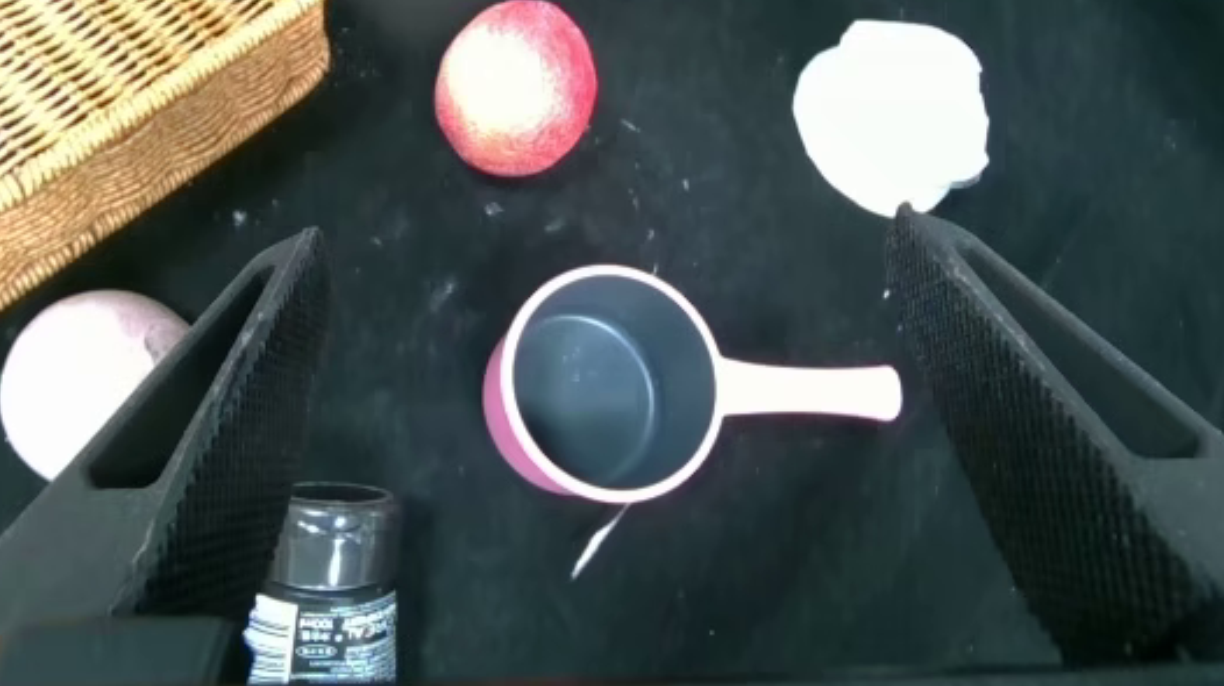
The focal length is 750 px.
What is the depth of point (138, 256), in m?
0.30
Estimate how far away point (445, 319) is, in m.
0.32
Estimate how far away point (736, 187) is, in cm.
38.3
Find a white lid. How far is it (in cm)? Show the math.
Location: (892, 110)
Edge pixels: (794, 117), (987, 117)
Apparent size = 987 - 794 = 193 px
Actual size ≈ 10.8 cm
Distance = focal length × actual size / apparent size = 750 × 10.8 / 193 = 42.0 cm
